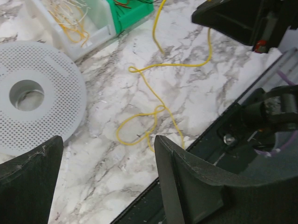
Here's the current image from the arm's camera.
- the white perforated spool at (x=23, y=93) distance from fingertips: 12.0 inches
